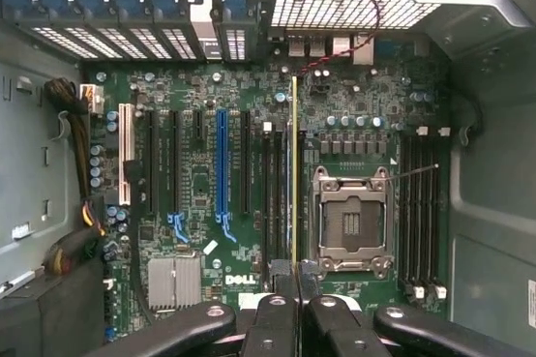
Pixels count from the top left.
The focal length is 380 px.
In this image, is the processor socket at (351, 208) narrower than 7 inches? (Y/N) Y
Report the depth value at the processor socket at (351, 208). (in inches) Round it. 13 inches or so.
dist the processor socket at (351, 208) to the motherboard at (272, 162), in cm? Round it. It comes to 8 centimeters.
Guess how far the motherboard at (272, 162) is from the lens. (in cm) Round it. About 34 centimeters from the camera.
